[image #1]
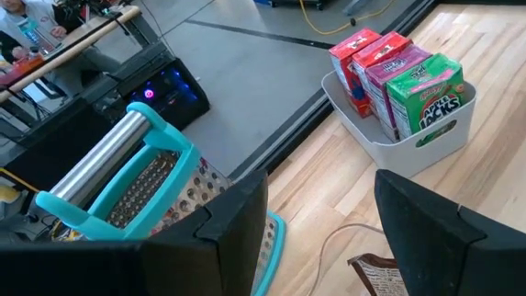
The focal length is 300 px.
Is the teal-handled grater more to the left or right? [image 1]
left
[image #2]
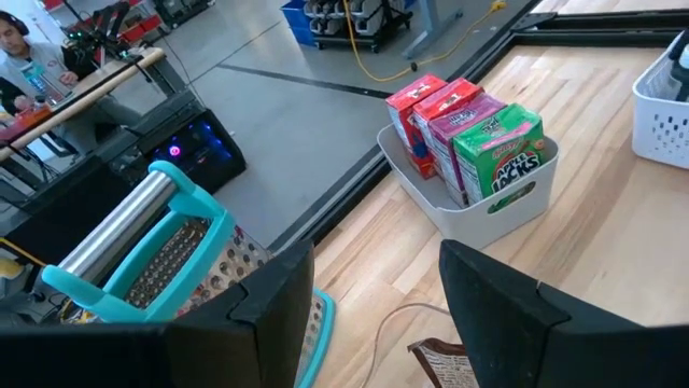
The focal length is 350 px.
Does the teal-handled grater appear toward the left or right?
left
